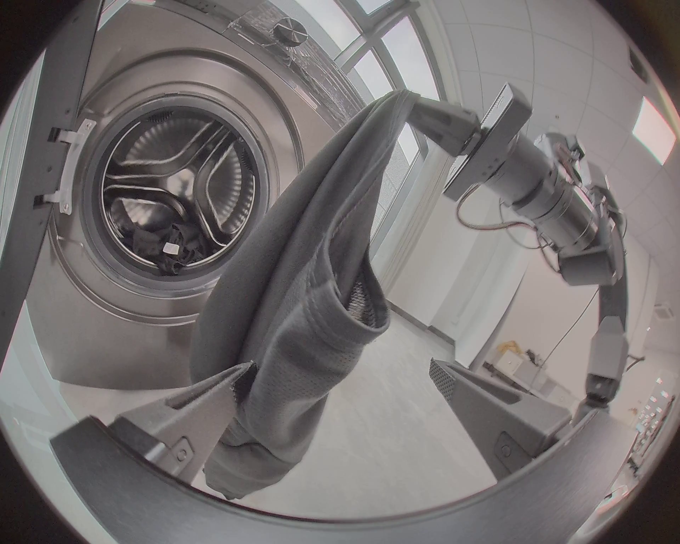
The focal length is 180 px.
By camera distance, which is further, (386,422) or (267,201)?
(386,422)

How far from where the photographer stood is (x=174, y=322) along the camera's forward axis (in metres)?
0.276

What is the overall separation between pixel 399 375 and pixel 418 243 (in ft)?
6.303

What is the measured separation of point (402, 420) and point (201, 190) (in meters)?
1.089

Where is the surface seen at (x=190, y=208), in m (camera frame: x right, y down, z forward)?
(-0.440, -0.185, 0.430)

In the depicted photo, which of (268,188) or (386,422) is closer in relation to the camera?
(268,188)

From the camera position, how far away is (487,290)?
6.481ft

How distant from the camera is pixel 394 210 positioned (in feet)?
6.614

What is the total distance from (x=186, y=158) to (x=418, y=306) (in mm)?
2584

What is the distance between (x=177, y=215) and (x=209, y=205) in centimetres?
9.8

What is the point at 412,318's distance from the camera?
2336mm

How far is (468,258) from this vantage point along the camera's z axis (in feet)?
7.065

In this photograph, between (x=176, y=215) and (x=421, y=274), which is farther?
(x=421, y=274)

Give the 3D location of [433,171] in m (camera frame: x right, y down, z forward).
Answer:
(1.080, -1.151, 1.825)

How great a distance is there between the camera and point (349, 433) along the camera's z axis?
47.4 centimetres

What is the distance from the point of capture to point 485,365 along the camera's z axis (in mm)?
1829

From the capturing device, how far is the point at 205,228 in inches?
19.27

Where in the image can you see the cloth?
[298, 311]
